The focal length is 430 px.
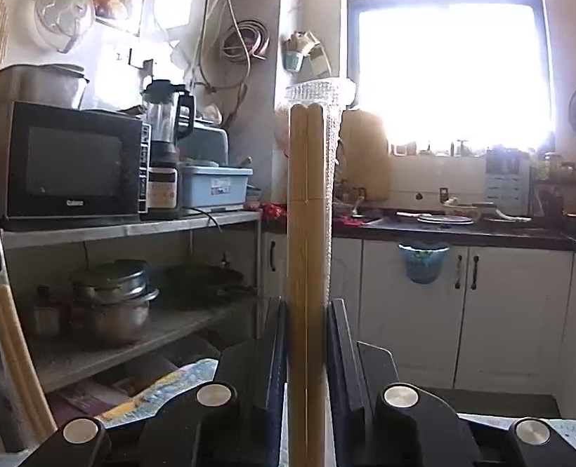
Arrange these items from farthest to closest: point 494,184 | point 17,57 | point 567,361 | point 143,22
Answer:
1. point 494,184
2. point 143,22
3. point 567,361
4. point 17,57

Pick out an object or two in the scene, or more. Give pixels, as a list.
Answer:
- clear sleeve (308,237)

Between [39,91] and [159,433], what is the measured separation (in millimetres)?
983

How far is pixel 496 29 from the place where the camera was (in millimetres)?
1901

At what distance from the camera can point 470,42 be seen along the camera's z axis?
6.466 ft

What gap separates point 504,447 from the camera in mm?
66

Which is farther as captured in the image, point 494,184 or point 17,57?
point 494,184

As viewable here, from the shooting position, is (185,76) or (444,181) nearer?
(185,76)

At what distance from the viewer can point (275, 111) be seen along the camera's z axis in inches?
79.80

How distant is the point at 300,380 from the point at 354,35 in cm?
243.8

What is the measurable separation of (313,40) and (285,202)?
2.841ft

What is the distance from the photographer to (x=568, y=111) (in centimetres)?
169.9

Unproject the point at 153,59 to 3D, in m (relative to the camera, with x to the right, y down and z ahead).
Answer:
(-0.552, -0.698, 1.587)

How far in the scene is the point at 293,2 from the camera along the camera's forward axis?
6.830ft

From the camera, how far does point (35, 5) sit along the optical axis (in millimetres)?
1058

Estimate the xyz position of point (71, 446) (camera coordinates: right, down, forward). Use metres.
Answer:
(-0.039, 0.039, 0.063)

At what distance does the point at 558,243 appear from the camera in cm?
133.5

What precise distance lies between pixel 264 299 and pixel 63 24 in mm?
1315
